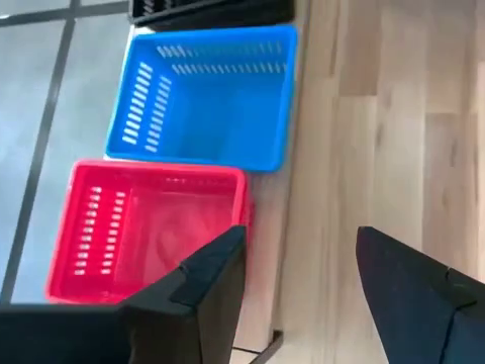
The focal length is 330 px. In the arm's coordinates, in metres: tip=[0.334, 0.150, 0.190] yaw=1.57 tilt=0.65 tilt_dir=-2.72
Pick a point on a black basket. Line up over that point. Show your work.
Black basket: pixel (162, 15)
Spot straight below the gripper: (357, 256)
Gap right in the picture ≈ -0.170 m
Gap up in the picture ≈ 0.233 m
Picture right, in the arm's axes = (cos(yaw), sin(yaw)) = (cos(1.57), sin(1.57)) = (0.001, 1.000)
Picture up, in the arm's axes = (-sin(yaw), cos(yaw)) = (-1.000, 0.001)
Move = gap right * picture right + gap up * picture up = -0.170 * (0.001, 1.000) + 0.233 * (-1.000, 0.001) = (-0.233, -0.170) m
Target = tip + move = (0.334, 0.150) + (-0.233, -0.170) = (0.101, -0.020) m
Distance to move = sqrt((-0.233)^2 + (-0.170)^2) = 0.288 m
Already lined up (within 0.02 m)? 0.288 >= 0.02, so no
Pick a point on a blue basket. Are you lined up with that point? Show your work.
Blue basket: pixel (202, 110)
Spot straight below the gripper: (357, 256)
Gap right in the picture ≈ -0.142 m
Gap up in the picture ≈ 0.145 m
Picture right, in the arm's axes = (cos(yaw), sin(yaw)) = (cos(1.57), sin(1.57)) = (0.001, 1.000)
Picture up, in the arm's axes = (-sin(yaw), cos(yaw)) = (-1.000, 0.001)
Move = gap right * picture right + gap up * picture up = -0.142 * (0.001, 1.000) + 0.145 * (-1.000, 0.001) = (-0.145, -0.142) m
Target = tip + move = (0.334, 0.150) + (-0.145, -0.142) = (0.189, 0.008) m
Distance to move = sqrt((-0.145)^2 + (-0.142)^2) = 0.203 m
Lined up (within 0.02 m)? 0.203 >= 0.02, so no
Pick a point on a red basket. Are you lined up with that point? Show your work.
Red basket: pixel (149, 210)
Spot straight below the gripper: (357, 256)
Gap right in the picture ≈ -0.192 m
Gap up in the picture ≈ 0.044 m
Picture right, in the arm's axes = (cos(yaw), sin(yaw)) = (cos(1.57), sin(1.57)) = (0.001, 1.000)
Picture up, in the arm's axes = (-sin(yaw), cos(yaw)) = (-1.000, 0.001)
Move = gap right * picture right + gap up * picture up = -0.192 * (0.001, 1.000) + 0.044 * (-1.000, 0.001) = (-0.044, -0.192) m
Target = tip + move = (0.334, 0.150) + (-0.044, -0.192) = (0.290, -0.042) m
Distance to move = sqrt((-0.044)^2 + (-0.192)^2) = 0.197 m
Lined up (within 0.02 m)? 0.197 >= 0.02, so no
